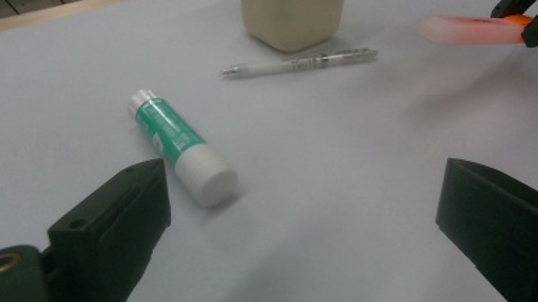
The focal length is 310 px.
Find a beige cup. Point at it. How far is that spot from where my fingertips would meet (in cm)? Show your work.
Where the fingertips would meet: at (298, 172), depth ≈ 11.4 cm
Beige cup: at (293, 11), depth ≈ 25.8 cm
Forward = object depth - fingertip depth = 25.8 - 11.4 = 14.4 cm
Right of the fingertips ≈ 0.9 cm
Down from the fingertips ≈ -12.8 cm
Straight-line distance = √(forward² + right² + down²) = √(14.4² + 0.9² + (-12.8)²) = 19.3 cm
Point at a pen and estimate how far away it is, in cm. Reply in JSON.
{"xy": [300, 63], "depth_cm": 27.0}
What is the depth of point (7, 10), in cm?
109.8
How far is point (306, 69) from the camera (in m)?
0.275
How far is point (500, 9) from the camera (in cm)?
24.2
